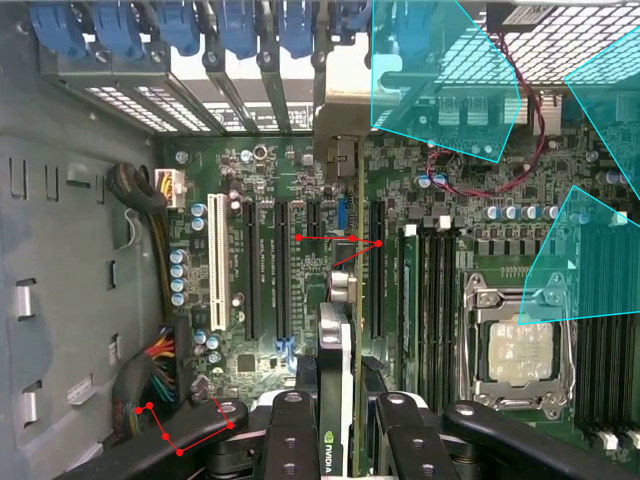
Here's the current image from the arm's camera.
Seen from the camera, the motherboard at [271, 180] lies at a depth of 26 centimeters.
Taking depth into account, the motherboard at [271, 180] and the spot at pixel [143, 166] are 8 centimeters apart.
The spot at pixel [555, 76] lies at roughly 21 centimeters from the camera.
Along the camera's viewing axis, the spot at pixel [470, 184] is 26 centimeters out.
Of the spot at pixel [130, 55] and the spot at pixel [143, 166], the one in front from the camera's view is the spot at pixel [130, 55].
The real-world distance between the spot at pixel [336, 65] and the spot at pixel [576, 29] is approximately 10 centimeters.
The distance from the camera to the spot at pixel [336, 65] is 14 centimeters.
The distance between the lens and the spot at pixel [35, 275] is 14 centimeters.
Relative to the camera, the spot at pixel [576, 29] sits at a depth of 15 centimeters.
